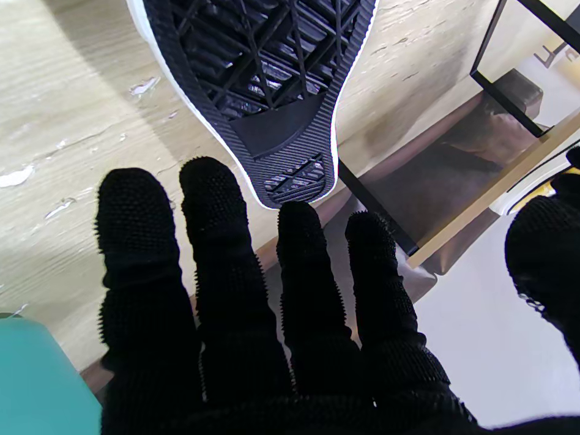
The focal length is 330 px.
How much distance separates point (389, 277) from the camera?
11.4 centimetres

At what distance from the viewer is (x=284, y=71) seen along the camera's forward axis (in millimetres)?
132

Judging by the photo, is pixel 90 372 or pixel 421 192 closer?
pixel 90 372

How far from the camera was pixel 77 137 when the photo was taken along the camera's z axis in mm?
164

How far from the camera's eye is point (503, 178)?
0.345 metres

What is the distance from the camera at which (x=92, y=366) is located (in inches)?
17.39

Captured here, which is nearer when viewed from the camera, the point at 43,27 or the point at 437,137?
the point at 43,27

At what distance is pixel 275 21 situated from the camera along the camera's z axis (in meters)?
0.113

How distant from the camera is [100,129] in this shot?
0.168 metres

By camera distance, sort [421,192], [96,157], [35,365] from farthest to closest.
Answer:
[421,192], [35,365], [96,157]

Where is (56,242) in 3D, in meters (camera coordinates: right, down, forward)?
(-0.142, 0.015, 0.213)

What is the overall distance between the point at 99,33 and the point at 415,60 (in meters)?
0.312

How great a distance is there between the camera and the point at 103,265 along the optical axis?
0.270m

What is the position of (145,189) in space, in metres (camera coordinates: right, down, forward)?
(-0.034, -0.007, 0.081)

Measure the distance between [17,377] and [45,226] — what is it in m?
0.096

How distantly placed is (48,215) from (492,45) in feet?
1.889

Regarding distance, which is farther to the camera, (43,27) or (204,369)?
(43,27)

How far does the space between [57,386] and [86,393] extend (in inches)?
0.77

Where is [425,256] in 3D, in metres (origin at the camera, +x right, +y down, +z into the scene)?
(0.151, 0.043, 0.363)

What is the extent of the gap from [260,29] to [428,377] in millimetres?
121

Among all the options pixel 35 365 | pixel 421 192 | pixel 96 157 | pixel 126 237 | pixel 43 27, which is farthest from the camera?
pixel 421 192

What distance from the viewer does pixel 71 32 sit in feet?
0.413

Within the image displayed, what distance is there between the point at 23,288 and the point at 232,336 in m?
0.217
